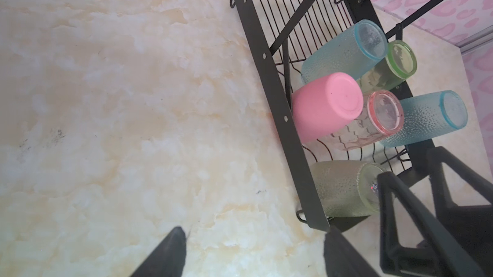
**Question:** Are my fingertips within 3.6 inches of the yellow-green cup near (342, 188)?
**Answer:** No

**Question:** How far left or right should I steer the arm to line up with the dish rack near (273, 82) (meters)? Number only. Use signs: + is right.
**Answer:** +0.029

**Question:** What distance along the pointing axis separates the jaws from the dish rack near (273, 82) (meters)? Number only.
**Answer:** 0.233

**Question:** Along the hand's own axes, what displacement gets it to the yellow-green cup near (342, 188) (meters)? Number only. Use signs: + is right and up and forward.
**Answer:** +0.106, -0.091, +0.123

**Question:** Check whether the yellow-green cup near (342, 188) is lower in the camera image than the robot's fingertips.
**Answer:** No

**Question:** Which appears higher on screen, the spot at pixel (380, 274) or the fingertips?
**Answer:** The fingertips

